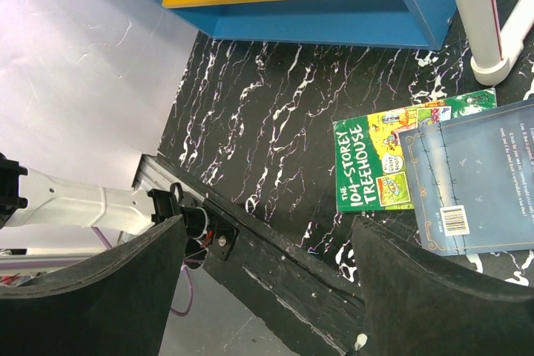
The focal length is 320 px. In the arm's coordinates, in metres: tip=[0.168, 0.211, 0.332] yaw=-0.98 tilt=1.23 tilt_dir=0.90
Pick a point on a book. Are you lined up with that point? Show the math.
Book: pixel (497, 161)
Going straight down, the gripper lands at: (435, 242)
Error right in the picture ≈ 0.078 m
Error up in the picture ≈ 0.077 m
Picture right, in the arm's axes = (cos(yaw), sin(yaw)) = (cos(-0.98), sin(-0.98)) = (0.557, -0.830)
Picture up, in the arm's axes = (-sin(yaw), cos(yaw)) = (0.830, 0.557)
Move = error right × picture right + error up × picture up = 0.078 × (0.557, -0.830) + 0.077 × (0.830, 0.557) = (0.107, -0.022) m
Goal = tip + move = (0.168, 0.211) + (0.107, -0.022) = (0.275, 0.189) m
Distance to move = √(0.107² + (-0.022)²) = 0.109 m
Lined up (within 0.02 m)? 0.109 ≥ 0.02, so no
